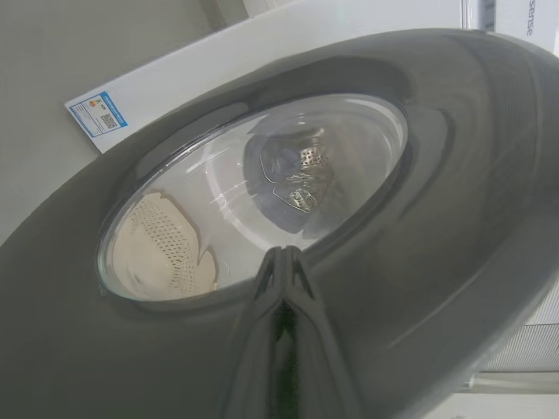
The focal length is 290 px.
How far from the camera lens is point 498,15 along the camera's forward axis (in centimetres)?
36.0

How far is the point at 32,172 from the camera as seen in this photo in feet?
1.764

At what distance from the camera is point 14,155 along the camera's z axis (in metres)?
0.517

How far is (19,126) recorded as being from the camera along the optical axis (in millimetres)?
535

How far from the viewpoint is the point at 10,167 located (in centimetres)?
50.7

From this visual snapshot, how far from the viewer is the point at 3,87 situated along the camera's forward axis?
1.718ft

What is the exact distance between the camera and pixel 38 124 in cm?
55.3

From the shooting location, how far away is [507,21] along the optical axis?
0.361 m
